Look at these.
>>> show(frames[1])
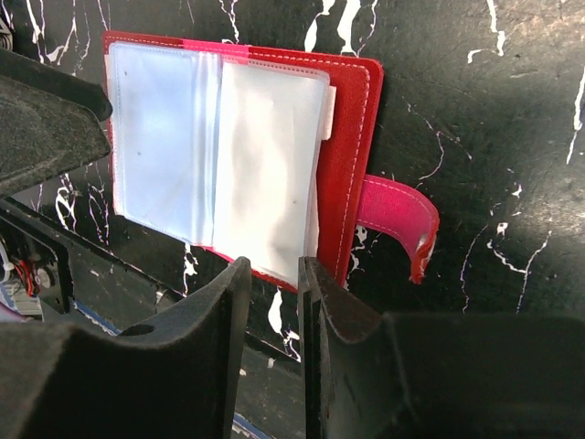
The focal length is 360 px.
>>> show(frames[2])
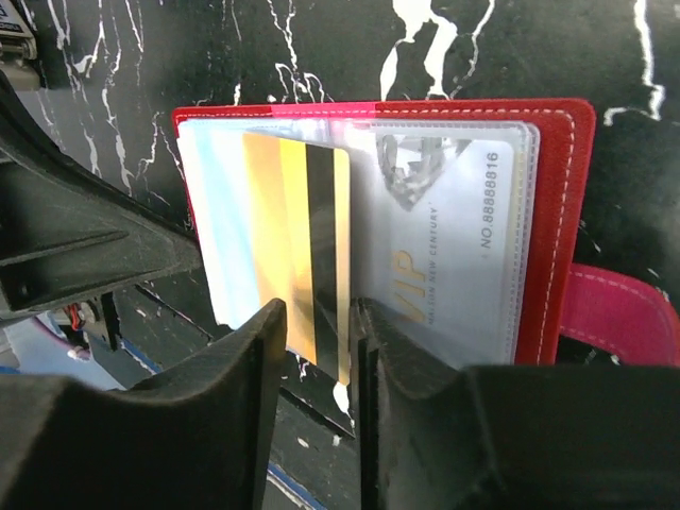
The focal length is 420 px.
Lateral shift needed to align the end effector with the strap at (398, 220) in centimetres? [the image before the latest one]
right 4.9 cm
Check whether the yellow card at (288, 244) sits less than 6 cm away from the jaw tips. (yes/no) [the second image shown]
yes
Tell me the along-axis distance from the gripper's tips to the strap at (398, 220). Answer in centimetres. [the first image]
0.6 cm
